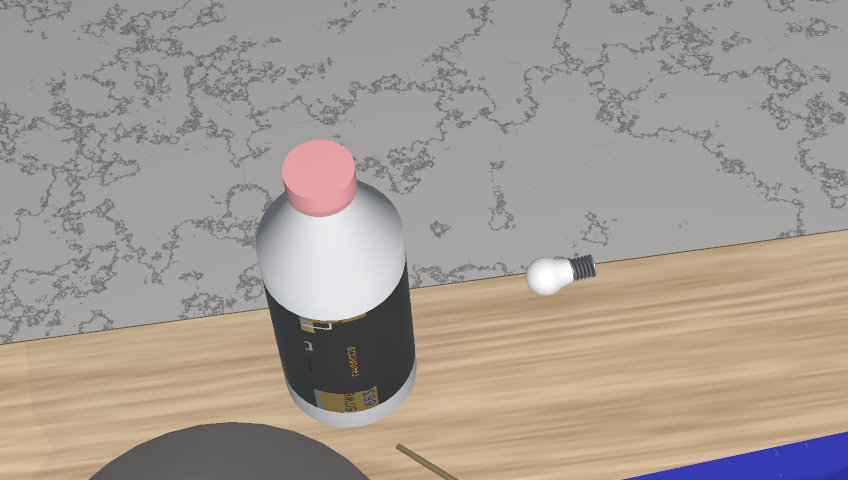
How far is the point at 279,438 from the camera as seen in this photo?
32.04 inches

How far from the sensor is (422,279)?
1.67 m

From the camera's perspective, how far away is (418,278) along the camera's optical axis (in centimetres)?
167.2

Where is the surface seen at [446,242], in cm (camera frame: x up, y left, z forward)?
(-0.2, -2.2, 169.4)

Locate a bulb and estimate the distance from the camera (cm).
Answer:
(557,273), 85.5 cm

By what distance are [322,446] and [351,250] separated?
4.89 inches

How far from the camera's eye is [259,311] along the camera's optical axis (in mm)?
870

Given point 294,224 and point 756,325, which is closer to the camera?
point 294,224

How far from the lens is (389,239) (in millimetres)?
742

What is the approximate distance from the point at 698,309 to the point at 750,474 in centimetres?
29.5

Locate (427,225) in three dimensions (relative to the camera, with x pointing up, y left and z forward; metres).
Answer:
(0.014, -0.003, 1.706)

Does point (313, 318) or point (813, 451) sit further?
point (313, 318)

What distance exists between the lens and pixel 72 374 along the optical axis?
85.5 cm

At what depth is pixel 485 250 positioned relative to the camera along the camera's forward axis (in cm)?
168.6

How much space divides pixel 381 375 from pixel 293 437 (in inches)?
2.07

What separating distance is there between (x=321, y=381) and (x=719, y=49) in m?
1.11

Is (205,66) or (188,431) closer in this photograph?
(188,431)

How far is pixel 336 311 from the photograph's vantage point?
0.74 meters
